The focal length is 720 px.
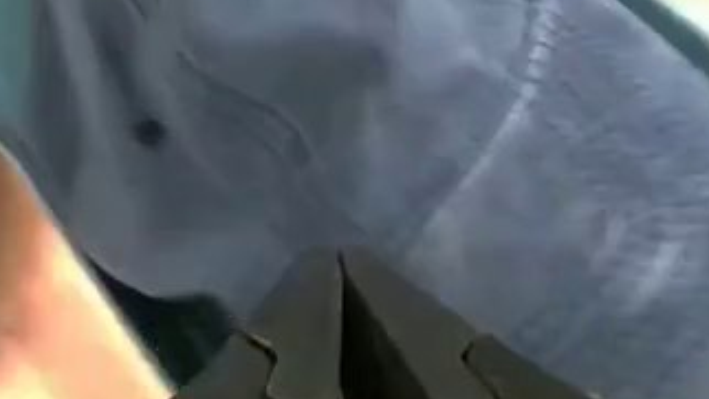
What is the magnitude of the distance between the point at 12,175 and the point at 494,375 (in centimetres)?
33.2

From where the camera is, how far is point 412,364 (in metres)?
0.07

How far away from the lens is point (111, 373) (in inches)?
12.17

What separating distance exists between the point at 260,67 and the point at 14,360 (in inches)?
8.70

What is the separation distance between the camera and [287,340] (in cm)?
7.3

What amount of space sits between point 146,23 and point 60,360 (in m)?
0.19

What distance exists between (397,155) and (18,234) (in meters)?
0.24

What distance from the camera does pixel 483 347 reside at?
7.4 cm

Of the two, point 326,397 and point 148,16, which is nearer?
point 326,397

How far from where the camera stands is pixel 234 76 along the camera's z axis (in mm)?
173

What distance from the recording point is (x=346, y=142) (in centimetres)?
16.8

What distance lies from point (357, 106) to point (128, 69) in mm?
62

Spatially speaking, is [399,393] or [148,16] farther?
[148,16]

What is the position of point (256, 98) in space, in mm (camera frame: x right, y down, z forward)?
(-24, -25, 172)

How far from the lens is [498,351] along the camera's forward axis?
73 millimetres

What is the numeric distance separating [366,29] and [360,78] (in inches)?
0.48

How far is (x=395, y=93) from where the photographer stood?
0.17 meters

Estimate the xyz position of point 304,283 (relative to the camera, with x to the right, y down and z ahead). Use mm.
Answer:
(-6, 10, 90)

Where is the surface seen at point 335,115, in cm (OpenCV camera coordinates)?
(-0.5, -2.0, 16.9)

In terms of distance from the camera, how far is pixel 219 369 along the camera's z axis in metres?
0.07
